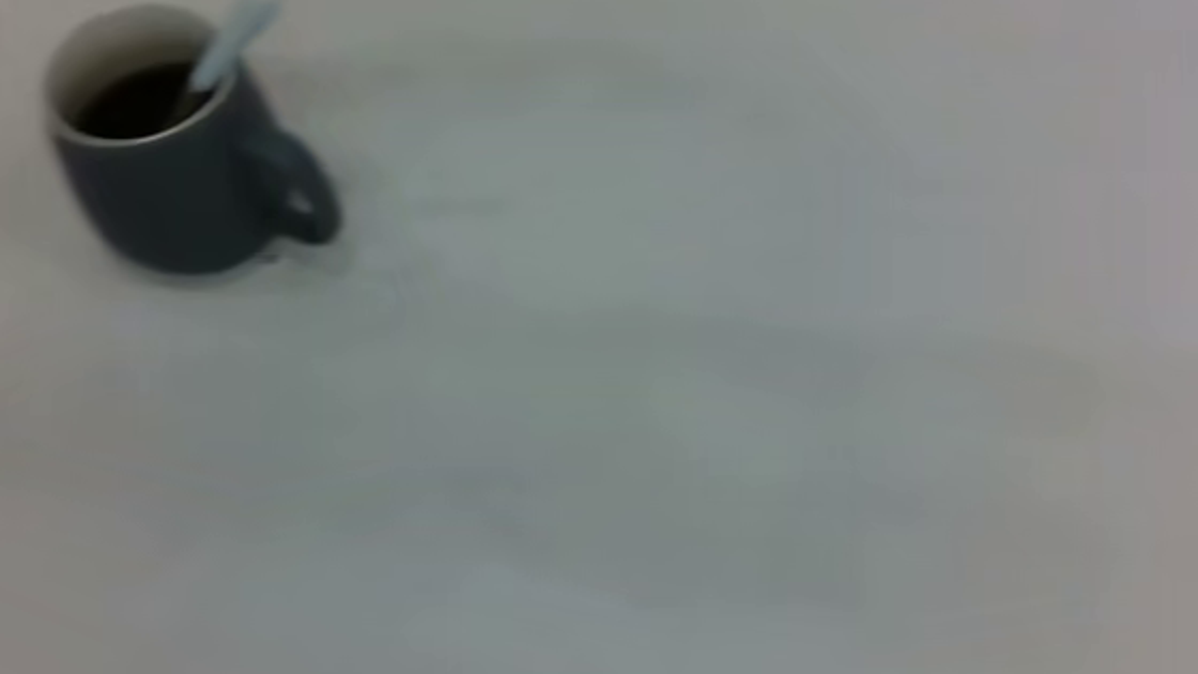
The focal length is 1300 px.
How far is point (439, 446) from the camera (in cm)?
52.2
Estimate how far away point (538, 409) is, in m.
0.526
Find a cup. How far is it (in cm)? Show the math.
Location: (174, 197)
Opposite edges: (93, 222), (259, 91)
Size in pixels = √((259 − 93)² + (222 − 91)²) = 211 px
Actual size ≈ 8.6 cm
Distance from the camera = focal length × actual size / size in pixels = 1300 × 8.6 / 211 = 53.0 cm
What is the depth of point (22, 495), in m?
0.522
